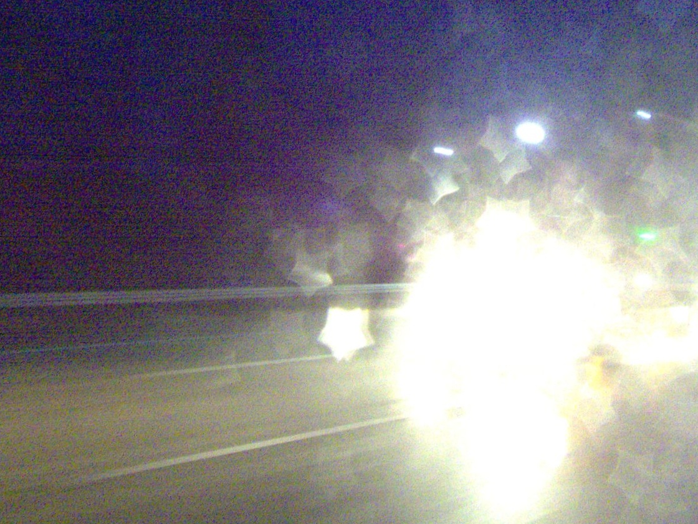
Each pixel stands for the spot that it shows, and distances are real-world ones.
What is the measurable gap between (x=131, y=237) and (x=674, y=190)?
2075 inches

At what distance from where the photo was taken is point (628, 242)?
946cm

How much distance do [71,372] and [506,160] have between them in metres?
6.74

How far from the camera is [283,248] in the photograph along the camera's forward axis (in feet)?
154

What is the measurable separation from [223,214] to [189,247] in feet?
23.4

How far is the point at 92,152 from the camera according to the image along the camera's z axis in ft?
166

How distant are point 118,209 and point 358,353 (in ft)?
165

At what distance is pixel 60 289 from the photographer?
15.5 m

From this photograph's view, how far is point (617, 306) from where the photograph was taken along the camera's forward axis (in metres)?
9.36

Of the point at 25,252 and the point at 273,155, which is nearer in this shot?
the point at 25,252

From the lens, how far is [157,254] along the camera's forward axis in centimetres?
6527

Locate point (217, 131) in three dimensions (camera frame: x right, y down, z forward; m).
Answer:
(-9.14, -8.82, 45.02)

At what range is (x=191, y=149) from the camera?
56.0 meters

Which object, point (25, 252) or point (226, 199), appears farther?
point (226, 199)

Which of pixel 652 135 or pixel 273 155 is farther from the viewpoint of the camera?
pixel 273 155

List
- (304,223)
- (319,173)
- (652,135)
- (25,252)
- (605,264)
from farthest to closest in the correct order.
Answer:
(319,173), (304,223), (25,252), (652,135), (605,264)

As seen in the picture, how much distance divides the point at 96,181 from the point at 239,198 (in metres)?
16.4

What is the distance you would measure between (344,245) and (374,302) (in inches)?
1210

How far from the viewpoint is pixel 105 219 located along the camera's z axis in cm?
5143

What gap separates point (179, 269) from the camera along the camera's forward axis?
1660 inches

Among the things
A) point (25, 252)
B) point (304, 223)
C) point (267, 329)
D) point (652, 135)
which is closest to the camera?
point (652, 135)

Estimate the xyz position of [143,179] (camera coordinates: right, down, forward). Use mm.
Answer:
(-15975, -6239, 51265)

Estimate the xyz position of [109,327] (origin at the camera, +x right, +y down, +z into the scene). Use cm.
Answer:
(-561, 150, 1553)
